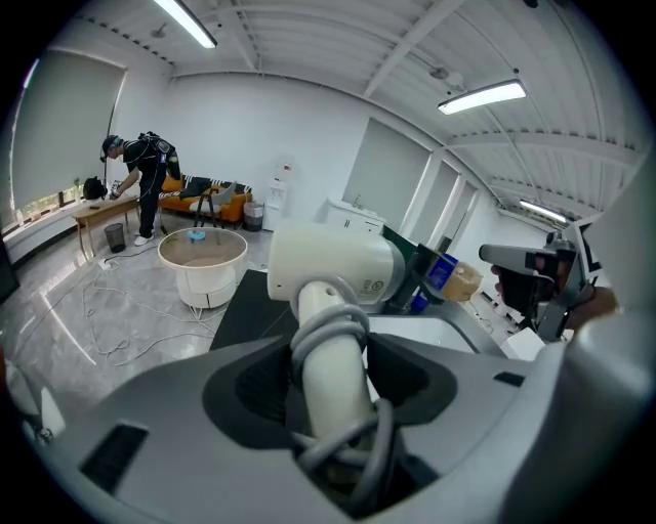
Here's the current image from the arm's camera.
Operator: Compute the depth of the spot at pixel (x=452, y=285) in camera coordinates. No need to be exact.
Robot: about 2.1 m
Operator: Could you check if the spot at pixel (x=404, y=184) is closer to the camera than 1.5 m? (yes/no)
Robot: no
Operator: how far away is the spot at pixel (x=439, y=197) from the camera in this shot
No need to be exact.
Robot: about 2.7 m
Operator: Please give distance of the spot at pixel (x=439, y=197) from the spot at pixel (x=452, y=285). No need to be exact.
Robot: about 1.9 m
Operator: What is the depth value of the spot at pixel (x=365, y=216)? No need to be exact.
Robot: about 2.3 m
